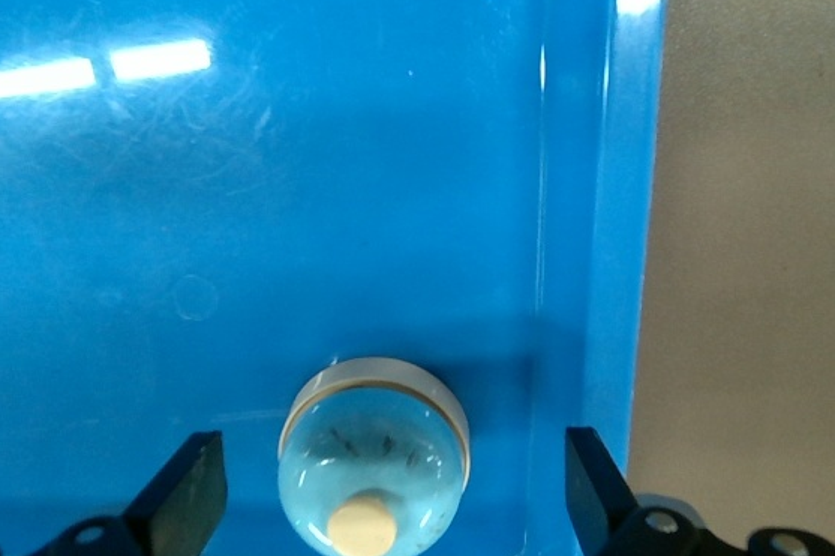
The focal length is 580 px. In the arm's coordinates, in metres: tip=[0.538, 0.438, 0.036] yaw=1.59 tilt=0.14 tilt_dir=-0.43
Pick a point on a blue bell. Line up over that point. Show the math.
Blue bell: pixel (372, 462)
Going straight down, the gripper lands at: (395, 431)
Gap right in the picture ≈ -0.006 m
Gap up in the picture ≈ -0.007 m
Picture right, in the arm's axes = (cos(yaw), sin(yaw)) = (cos(1.59), sin(1.59)) = (-0.019, 1.000)
Picture up, in the arm's axes = (-sin(yaw), cos(yaw)) = (-1.000, -0.019)
Move = gap right × picture right + gap up × picture up = -0.006 × (-0.019, 1.000) + (-0.007) × (-1.000, -0.019) = (0.007, -0.006) m
Goal = tip + move = (0.538, 0.438) + (0.007, -0.006) = (0.545, 0.432) m
Length of the move = √(0.007² + (-0.006)²) = 0.009 m
Lined up to begin with (within 0.02 m)? 0.009 < 0.02, so yes
